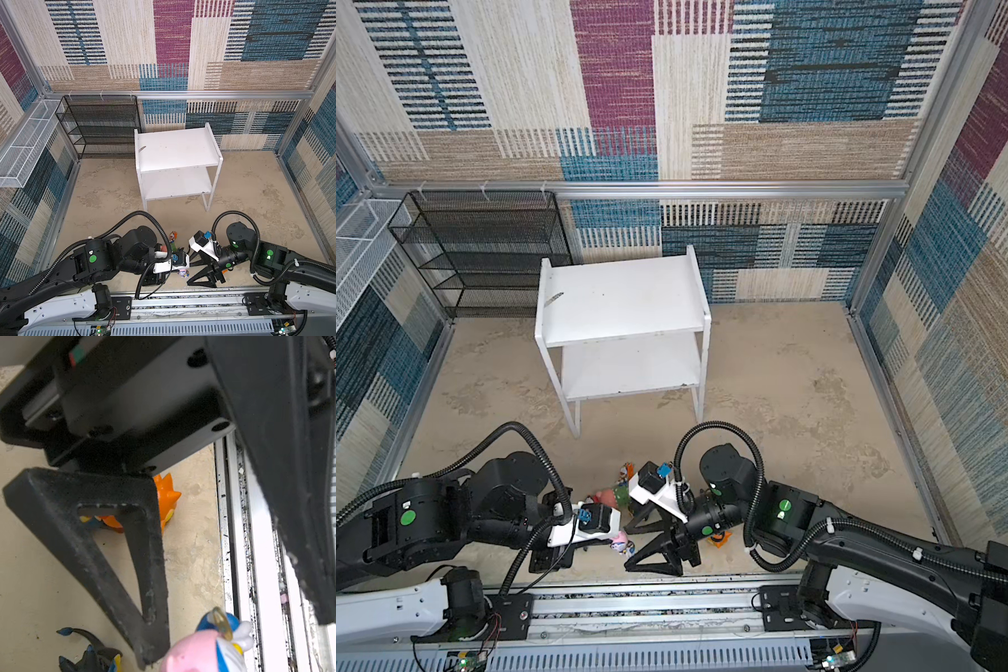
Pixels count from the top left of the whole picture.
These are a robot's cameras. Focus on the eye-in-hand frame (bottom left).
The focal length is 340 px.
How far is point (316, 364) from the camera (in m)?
0.10
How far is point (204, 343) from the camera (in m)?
0.08
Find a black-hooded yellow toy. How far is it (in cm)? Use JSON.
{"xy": [89, 669], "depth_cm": 26.4}
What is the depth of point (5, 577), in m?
0.36
